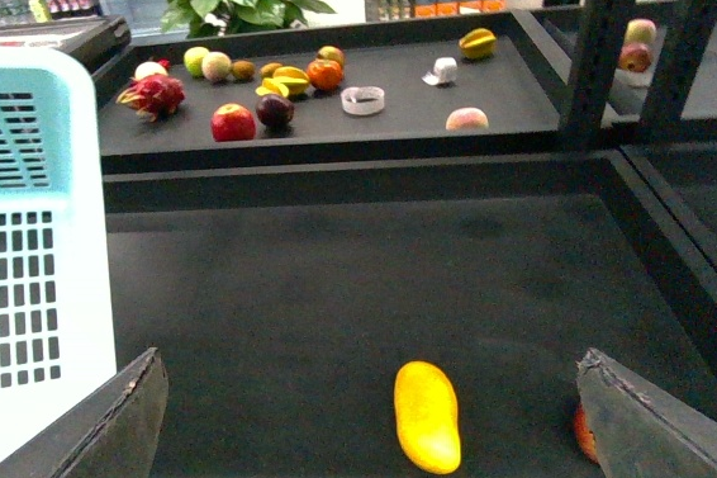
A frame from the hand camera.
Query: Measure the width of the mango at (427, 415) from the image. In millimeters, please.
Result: Close to 62 mm.
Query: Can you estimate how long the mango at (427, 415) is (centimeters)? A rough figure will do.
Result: 12 cm, roughly.
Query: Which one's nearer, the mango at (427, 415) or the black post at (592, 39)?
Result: Going with the mango.
